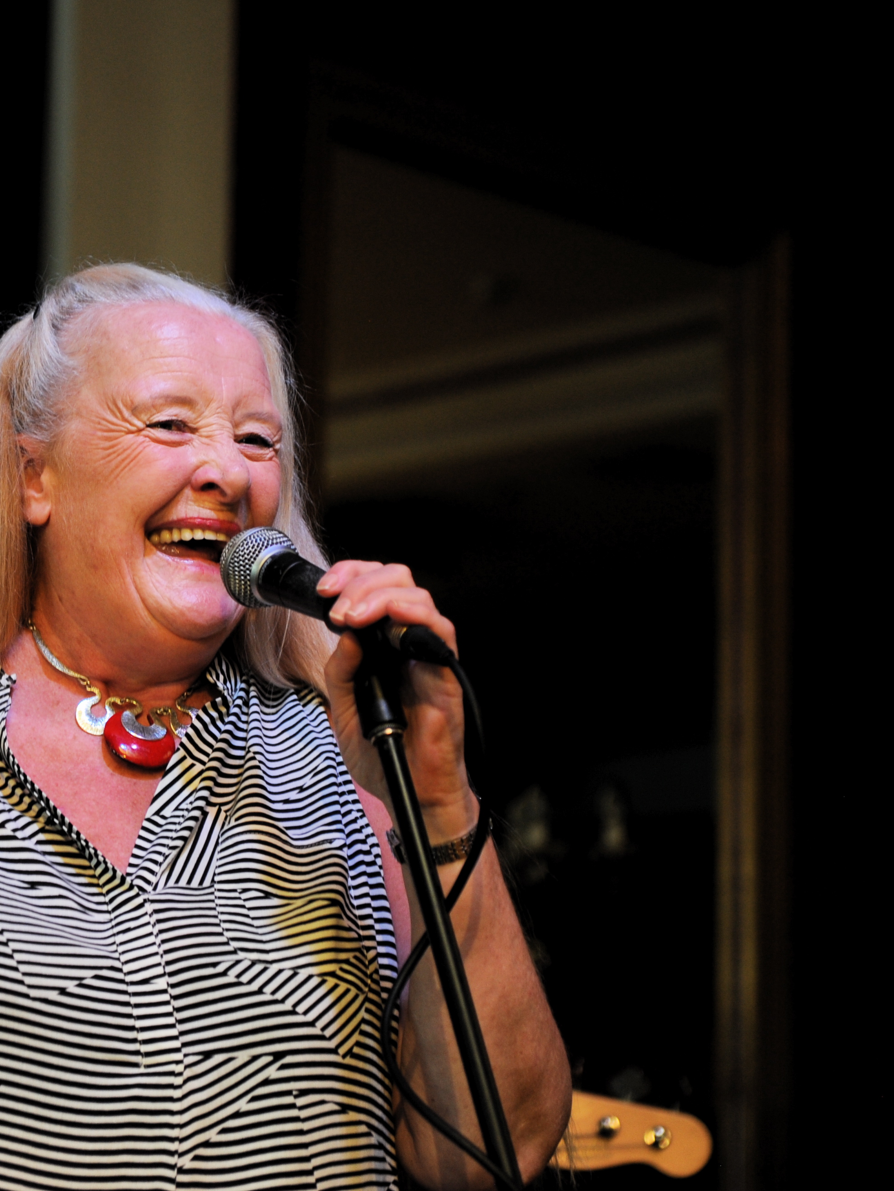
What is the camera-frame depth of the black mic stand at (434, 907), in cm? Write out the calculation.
Edges: (366, 629), (499, 1184)
Actual span parallel to the image plane ≈ 39.8 cm
Span in the image = √((499 − 366)² + (1184 − 629)²) = 571 px
Focal length ≈ 1930 px
Depth = focal length × actual span / span in the image = 1930 × 39.8 / 571 = 134.5 cm
